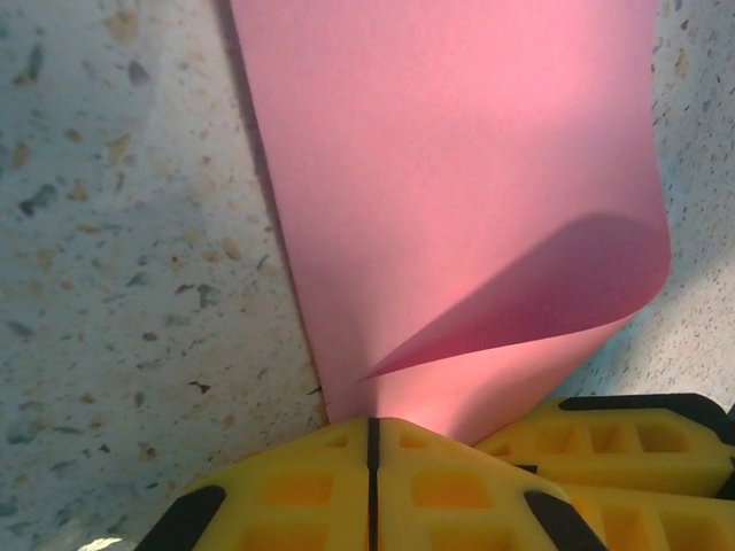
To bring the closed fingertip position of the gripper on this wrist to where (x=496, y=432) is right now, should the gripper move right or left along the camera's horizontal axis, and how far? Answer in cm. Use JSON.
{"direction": "right", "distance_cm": 3.4}

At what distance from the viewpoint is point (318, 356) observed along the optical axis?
0.078 metres

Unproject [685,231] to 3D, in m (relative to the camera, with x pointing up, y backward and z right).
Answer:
(0.015, -0.152, 0.109)

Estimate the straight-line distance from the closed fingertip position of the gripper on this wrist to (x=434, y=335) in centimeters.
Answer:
2.5

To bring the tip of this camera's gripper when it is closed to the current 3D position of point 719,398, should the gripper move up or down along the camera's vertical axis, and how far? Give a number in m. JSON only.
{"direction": "down", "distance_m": 0.044}

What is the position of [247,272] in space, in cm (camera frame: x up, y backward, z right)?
(0.0, -6.6, -1.8)

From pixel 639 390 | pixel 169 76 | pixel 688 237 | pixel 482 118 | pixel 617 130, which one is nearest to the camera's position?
pixel 169 76

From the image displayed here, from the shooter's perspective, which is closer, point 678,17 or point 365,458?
point 365,458

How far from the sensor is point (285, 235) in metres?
0.067

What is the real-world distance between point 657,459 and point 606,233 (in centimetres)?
5.4

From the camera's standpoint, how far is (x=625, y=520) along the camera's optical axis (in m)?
0.089

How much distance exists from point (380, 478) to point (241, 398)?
1.01 inches

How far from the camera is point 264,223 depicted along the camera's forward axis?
0.064 m

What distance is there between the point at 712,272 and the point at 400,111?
0.181 metres

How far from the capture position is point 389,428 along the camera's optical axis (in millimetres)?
82

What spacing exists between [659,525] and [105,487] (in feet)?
0.322

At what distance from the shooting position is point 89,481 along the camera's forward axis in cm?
6.3

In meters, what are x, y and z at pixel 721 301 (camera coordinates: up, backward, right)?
(-0.012, -0.206, 0.165)

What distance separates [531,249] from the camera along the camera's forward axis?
10.2cm

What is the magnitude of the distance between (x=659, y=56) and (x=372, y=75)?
82mm

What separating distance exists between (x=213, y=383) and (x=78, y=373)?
0.060 feet

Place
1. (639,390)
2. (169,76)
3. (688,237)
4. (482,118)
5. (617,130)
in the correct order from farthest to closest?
(639,390) → (688,237) → (617,130) → (482,118) → (169,76)

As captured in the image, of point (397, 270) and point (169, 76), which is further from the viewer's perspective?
point (397, 270)

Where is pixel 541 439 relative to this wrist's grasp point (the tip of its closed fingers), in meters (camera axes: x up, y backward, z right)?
(-0.009, -0.024, 0.045)

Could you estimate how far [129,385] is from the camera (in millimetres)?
62

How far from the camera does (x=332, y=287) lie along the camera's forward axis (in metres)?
0.075
